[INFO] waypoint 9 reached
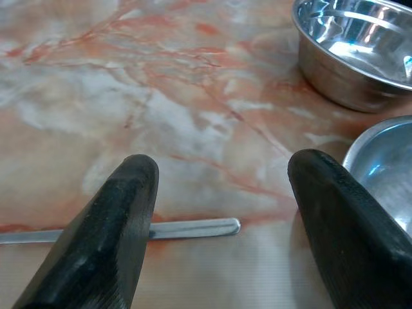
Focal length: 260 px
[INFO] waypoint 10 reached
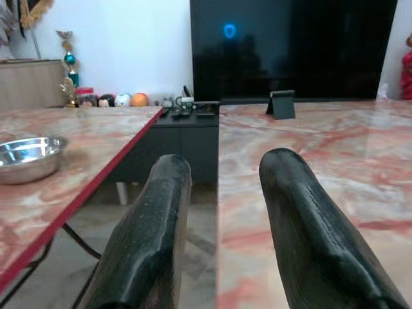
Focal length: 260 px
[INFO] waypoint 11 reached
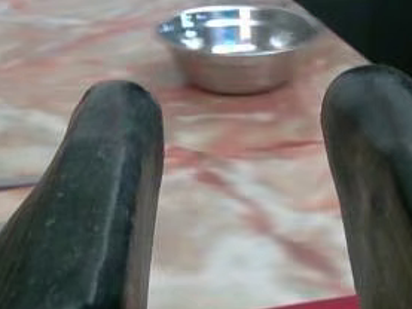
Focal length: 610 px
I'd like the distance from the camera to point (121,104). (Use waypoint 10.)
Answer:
About 63.4 inches
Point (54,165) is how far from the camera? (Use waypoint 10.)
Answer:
About 18.3 inches
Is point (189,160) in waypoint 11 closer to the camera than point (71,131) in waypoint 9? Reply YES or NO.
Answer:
NO
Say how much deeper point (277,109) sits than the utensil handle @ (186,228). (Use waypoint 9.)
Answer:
About 2.7 inches
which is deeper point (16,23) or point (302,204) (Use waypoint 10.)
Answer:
Point (16,23)
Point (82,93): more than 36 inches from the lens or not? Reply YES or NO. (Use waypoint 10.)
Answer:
YES
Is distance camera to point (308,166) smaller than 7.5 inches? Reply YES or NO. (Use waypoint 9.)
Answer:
YES
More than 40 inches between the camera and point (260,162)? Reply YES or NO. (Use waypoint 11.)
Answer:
NO
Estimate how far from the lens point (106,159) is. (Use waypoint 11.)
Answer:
About 3.0 inches
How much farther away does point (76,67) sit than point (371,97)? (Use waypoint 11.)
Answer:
About 19.6 inches
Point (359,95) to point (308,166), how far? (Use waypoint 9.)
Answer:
About 5.5 inches
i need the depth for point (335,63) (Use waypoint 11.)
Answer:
About 22.6 inches
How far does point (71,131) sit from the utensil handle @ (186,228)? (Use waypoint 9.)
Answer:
About 4.0 inches
